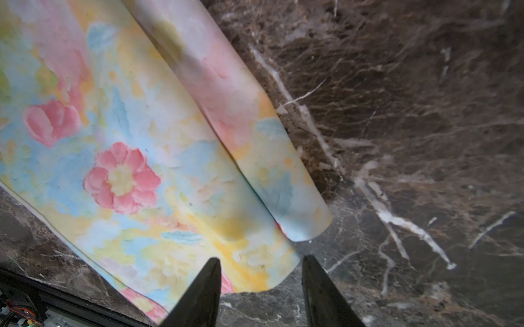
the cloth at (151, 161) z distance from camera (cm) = 10.4
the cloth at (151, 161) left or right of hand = left
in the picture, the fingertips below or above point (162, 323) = above
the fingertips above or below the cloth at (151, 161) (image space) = below
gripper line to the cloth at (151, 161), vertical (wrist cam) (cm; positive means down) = -4.1
